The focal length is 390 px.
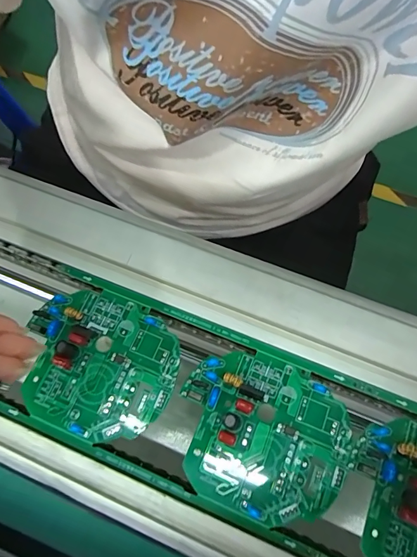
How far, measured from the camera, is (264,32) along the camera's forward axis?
0.18 metres

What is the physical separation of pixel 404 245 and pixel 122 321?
1070 mm

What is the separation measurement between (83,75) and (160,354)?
222mm

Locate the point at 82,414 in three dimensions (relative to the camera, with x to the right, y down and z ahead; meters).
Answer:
(-0.073, 0.079, 0.225)

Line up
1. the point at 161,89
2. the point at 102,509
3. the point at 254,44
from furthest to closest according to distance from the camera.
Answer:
the point at 161,89, the point at 102,509, the point at 254,44

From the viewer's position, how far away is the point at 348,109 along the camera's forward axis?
8.49 inches

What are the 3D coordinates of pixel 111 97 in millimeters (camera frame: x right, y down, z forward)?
(-73, -136, 292)

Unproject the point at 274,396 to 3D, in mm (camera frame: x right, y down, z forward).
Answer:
(39, 69, 226)

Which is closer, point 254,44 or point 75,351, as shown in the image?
point 254,44

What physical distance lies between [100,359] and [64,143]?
0.29 metres

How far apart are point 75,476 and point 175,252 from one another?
0.14 metres

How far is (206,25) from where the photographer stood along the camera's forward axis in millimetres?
205

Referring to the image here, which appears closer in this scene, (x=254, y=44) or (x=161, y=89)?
(x=254, y=44)

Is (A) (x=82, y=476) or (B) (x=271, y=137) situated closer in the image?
(A) (x=82, y=476)

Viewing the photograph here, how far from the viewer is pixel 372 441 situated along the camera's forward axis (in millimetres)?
213

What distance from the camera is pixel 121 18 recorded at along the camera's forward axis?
8.74 inches

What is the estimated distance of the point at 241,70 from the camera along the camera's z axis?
7.73 inches

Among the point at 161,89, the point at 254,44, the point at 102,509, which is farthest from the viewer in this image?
the point at 161,89

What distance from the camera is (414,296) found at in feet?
3.46

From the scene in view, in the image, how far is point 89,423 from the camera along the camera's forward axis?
0.22 m

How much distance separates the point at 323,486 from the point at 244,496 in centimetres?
4.3

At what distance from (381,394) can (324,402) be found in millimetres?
34

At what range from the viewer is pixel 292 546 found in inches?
7.79
